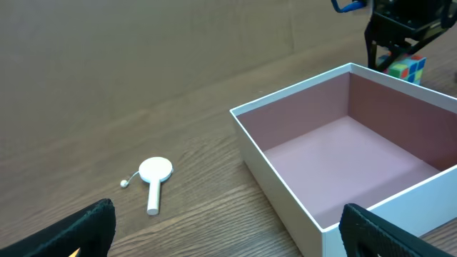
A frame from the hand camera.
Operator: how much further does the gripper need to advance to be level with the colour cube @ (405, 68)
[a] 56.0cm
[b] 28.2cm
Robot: b
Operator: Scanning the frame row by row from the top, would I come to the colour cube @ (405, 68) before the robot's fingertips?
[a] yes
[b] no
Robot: a
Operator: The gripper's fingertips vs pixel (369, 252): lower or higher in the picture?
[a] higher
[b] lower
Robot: a
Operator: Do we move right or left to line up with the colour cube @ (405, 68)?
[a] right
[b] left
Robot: a
